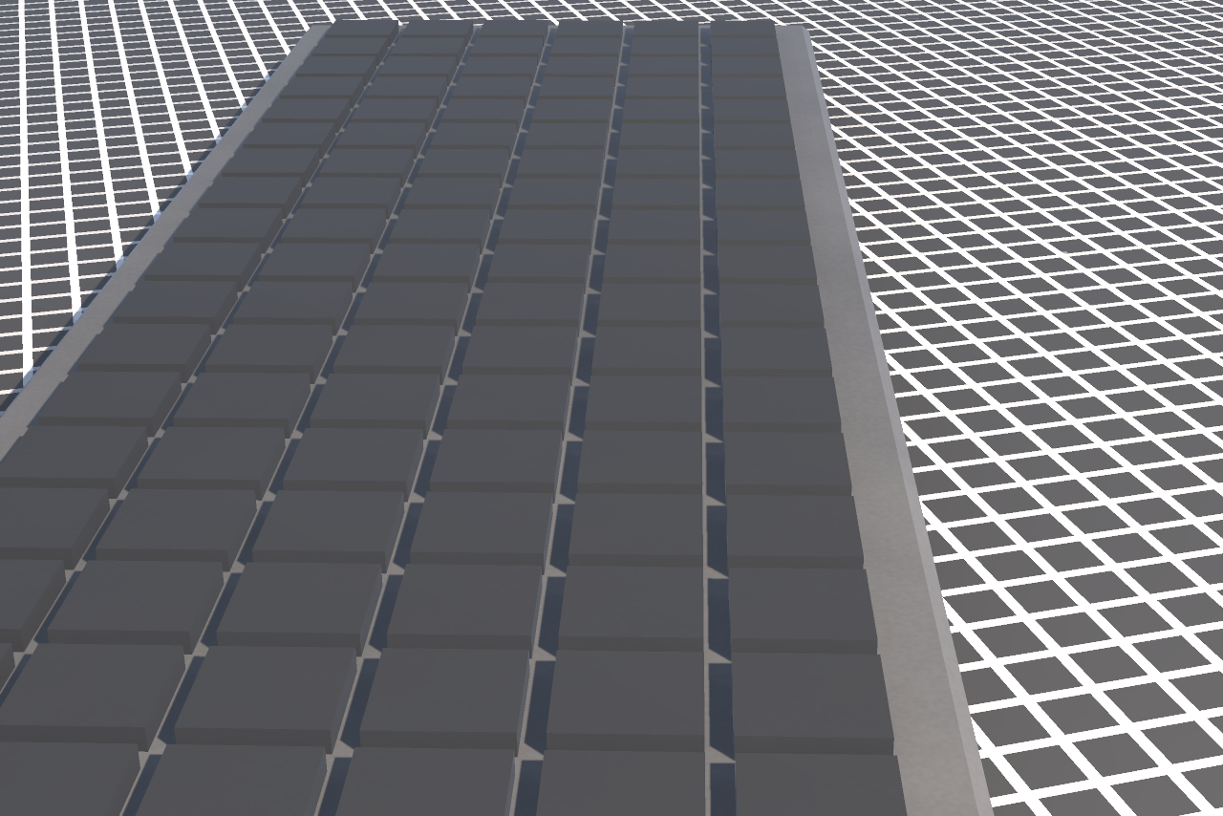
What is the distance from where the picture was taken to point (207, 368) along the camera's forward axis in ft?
0.932

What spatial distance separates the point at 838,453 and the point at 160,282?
124 millimetres

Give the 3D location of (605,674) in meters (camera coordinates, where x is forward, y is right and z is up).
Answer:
(0.205, -0.001, -0.028)

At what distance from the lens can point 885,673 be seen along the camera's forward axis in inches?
8.28

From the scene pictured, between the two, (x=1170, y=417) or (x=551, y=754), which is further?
(x=1170, y=417)

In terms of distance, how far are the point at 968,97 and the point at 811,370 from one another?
22.1 centimetres

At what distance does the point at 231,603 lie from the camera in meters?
0.219

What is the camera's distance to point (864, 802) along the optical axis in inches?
7.24

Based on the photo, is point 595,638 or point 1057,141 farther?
point 1057,141

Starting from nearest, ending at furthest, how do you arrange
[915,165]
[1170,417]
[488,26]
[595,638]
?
[595,638], [1170,417], [915,165], [488,26]

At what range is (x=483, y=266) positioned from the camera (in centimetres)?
33.0

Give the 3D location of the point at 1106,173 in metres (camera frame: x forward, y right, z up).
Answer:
(0.422, 0.109, 0.051)

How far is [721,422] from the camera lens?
0.888 ft

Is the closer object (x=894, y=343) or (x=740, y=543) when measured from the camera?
(x=740, y=543)

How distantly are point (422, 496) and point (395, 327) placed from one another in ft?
0.173

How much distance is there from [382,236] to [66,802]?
0.573 ft

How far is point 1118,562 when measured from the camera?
26.2 cm

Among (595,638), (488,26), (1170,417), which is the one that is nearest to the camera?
(595,638)

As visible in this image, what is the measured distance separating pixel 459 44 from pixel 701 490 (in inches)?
9.61

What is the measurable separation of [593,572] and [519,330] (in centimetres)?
7.7

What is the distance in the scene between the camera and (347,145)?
0.388m

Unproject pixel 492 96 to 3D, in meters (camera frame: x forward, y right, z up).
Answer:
(0.421, -0.026, 0.068)

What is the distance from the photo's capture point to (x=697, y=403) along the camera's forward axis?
269 mm
